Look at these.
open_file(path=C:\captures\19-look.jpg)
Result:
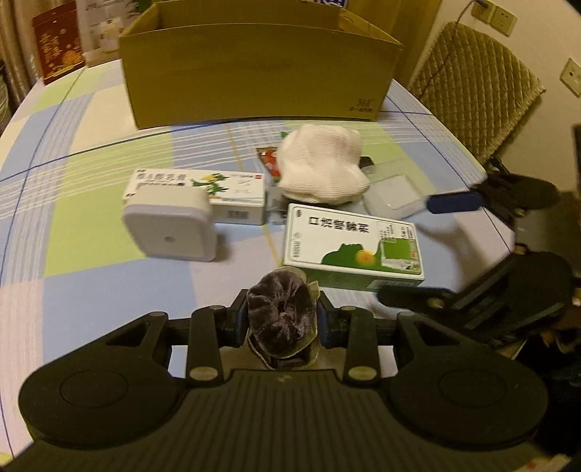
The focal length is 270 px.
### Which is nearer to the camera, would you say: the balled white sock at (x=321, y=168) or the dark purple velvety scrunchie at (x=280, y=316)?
dark purple velvety scrunchie

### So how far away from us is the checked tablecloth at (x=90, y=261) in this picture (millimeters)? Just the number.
193

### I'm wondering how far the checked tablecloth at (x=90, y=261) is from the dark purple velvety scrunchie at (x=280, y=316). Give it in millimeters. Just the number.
182

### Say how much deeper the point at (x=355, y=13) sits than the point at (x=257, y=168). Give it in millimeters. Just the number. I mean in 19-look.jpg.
329

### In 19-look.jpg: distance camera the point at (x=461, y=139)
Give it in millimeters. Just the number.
721

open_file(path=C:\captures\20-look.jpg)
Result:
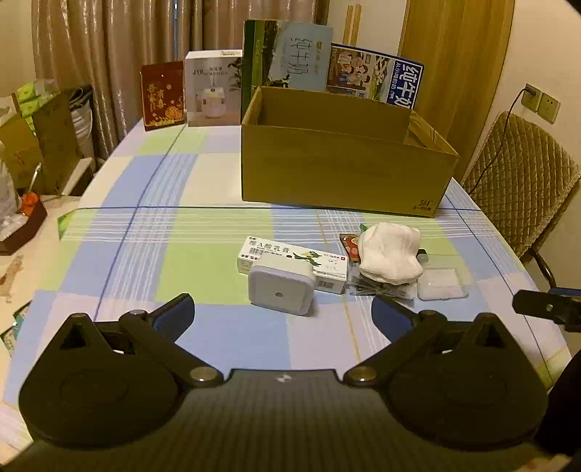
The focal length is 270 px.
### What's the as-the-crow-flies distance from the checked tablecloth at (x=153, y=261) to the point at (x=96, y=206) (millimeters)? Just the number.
186

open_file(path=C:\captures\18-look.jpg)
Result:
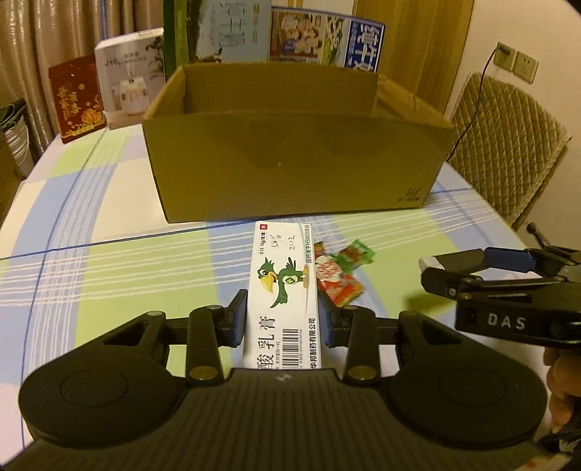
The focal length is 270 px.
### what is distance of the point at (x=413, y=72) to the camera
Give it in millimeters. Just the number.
703

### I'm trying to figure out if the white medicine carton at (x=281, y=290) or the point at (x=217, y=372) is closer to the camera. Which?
point at (x=217, y=372)

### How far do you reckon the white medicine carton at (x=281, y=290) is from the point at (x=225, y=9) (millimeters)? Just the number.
492

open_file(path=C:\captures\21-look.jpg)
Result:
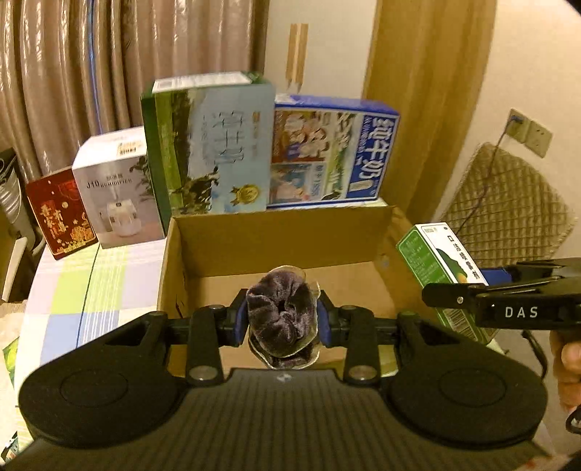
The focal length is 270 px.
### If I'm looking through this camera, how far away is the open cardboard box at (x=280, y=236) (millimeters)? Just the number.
389

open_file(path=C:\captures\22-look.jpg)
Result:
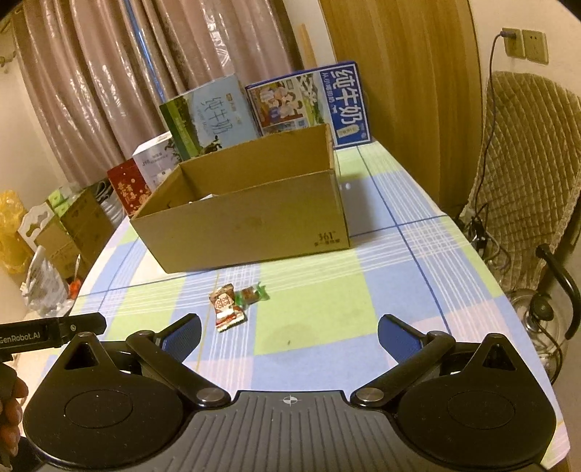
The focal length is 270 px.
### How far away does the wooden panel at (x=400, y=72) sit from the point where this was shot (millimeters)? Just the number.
619

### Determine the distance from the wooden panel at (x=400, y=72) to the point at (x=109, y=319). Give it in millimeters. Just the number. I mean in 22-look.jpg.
949

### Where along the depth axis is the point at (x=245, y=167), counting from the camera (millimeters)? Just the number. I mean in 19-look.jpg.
279

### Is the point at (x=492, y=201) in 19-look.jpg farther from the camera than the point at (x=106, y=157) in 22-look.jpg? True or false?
False.

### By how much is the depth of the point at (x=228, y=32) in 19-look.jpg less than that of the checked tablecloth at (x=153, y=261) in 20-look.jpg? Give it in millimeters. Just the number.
103

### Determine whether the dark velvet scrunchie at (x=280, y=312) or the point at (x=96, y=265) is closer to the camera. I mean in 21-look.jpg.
dark velvet scrunchie at (x=280, y=312)

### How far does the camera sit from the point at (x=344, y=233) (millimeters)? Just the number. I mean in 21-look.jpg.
411

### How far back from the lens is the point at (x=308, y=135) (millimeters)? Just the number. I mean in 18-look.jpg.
236

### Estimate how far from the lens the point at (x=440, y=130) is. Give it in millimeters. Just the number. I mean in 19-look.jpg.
402

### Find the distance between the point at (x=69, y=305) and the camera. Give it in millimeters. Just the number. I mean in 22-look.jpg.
897

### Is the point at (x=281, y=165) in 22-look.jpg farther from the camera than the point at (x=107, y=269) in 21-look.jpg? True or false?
True.

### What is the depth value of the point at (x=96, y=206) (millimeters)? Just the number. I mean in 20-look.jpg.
382

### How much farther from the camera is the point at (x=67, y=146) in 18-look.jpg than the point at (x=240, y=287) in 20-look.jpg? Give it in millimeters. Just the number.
91

